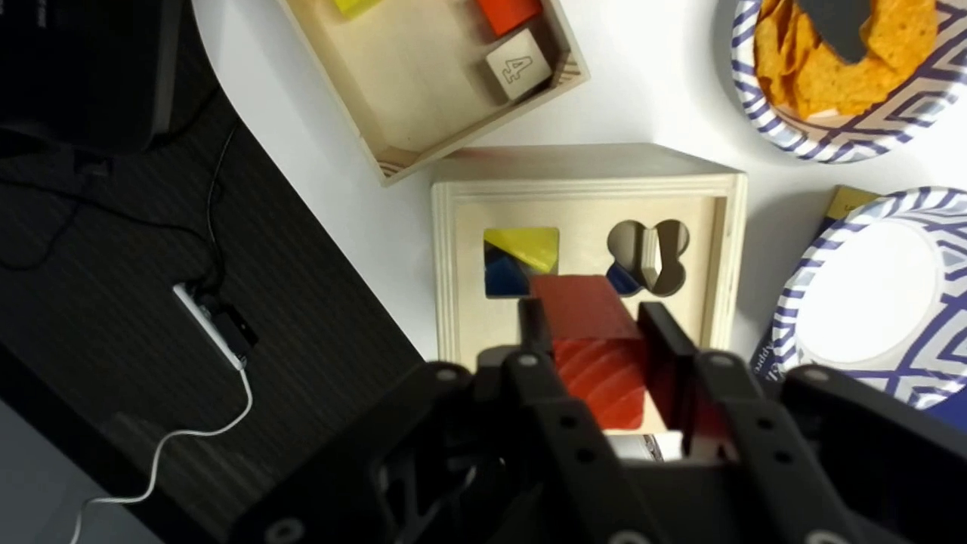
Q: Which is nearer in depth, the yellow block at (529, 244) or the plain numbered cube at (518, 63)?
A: The yellow block
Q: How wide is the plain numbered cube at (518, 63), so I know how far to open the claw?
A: 3.0 cm
